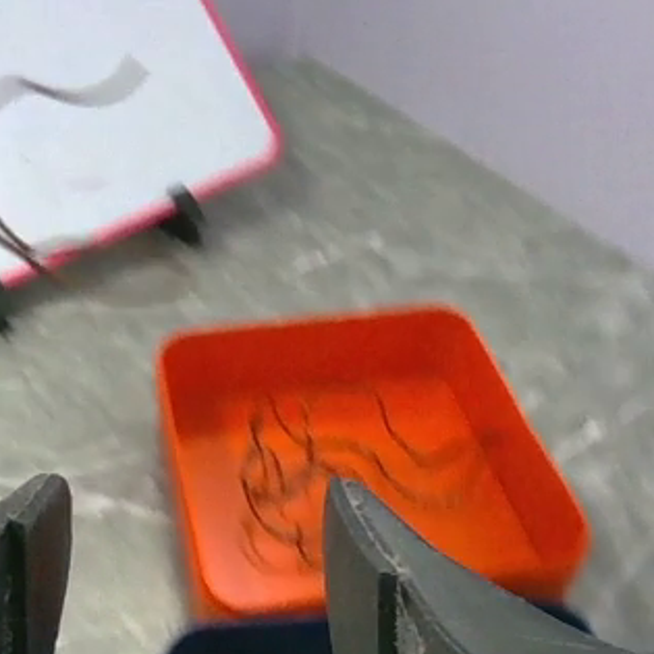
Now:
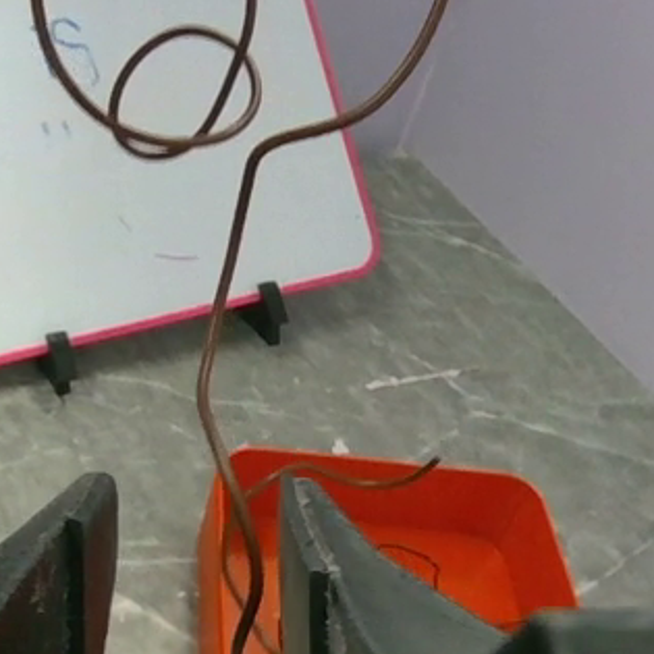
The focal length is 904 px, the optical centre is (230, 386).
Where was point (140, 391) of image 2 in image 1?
[79, 316]
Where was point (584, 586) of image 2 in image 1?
[531, 399]
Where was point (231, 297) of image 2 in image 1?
[150, 214]
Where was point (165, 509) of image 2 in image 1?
[122, 413]
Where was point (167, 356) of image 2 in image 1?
[99, 278]
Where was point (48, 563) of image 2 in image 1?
on the gripper
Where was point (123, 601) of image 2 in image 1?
[97, 498]
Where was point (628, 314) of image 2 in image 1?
[532, 150]
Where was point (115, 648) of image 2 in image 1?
[97, 541]
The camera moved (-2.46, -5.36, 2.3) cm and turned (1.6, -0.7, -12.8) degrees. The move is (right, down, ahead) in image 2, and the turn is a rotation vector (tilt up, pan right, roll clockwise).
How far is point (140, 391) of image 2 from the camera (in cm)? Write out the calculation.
Match in image 1: (79, 316)
Lens distortion: small
Without the rotation = (79, 316) rotated by (-1.6, 0.7, 12.8) degrees = (107, 311)
Disparity in y = 311 − 391 = -80 px
Pixels from centre = 311 − 386 = -75 px
Depth = (focal length × move down − pixels from centre × move ahead) / disparity = (904 × (-5.36) − (-75) × 2.3) / (-80) = (-4845.44 − (-172.5)) / (-80) = -4672.94 / (-80) = 58.4 cm
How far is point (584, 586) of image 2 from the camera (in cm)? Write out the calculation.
Match in image 1: (531, 399)
Lens distortion: small
Without the rotation = (531, 399) rotated by (-1.6, 0.7, 12.8) degrees = (531, 492)
Disparity in y = 492 − 586 = -94 px
Pixels from centre = 492 − 386 = 106 px
Depth = (focal length × move down − pixels from centre × move ahead) / disparity = (904 × (-5.36) − 106 × 2.3) / (-94) = (-4845.44 − 243.8) / (-94) = -5089.24 / (-94) = 54.1 cm
